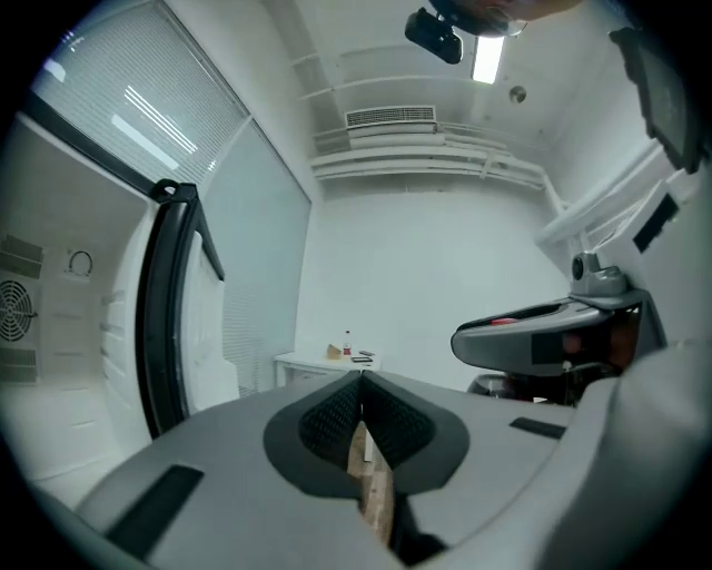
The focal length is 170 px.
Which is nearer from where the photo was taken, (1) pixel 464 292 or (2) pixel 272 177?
(2) pixel 272 177

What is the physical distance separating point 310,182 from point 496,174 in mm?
2208

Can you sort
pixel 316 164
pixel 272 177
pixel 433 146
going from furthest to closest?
pixel 316 164 → pixel 433 146 → pixel 272 177

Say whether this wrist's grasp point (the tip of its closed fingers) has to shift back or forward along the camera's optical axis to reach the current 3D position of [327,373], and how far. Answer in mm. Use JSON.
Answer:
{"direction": "forward", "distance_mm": 993}

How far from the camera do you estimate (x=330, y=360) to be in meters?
1.248

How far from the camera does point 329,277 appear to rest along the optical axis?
183.7 cm

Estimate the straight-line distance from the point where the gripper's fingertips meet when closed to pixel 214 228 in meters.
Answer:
1.049

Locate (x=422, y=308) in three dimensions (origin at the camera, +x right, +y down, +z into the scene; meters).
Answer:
(0.628, 0.229, 1.615)

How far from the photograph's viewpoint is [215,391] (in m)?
0.285

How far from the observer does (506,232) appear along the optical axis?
5.167ft

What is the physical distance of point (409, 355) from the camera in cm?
155.2

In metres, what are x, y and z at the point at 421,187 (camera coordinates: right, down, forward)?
(0.787, -1.257, 1.897)

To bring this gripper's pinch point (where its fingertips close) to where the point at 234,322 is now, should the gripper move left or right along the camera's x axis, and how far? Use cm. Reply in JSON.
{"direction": "left", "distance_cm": 75.9}

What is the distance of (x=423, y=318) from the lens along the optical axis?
62.77 inches

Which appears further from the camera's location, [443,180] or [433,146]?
[443,180]

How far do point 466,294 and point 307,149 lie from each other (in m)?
2.354

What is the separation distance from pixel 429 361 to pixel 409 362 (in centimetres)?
19.9

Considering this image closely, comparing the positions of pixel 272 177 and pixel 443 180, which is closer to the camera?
pixel 272 177

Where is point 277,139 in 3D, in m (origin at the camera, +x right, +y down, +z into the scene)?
(-0.690, -1.240, 1.073)

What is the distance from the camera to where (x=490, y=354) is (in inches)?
3.57

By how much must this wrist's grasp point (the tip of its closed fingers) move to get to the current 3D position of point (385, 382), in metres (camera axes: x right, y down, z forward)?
(0.008, 0.005, -0.016)

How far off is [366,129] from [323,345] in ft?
7.552

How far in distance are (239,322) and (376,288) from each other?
1254 millimetres

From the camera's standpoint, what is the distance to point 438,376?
1.460 meters

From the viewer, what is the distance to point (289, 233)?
1429 millimetres

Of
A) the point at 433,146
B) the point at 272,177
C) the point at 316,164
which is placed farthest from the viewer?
the point at 316,164

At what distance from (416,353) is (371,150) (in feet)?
7.063
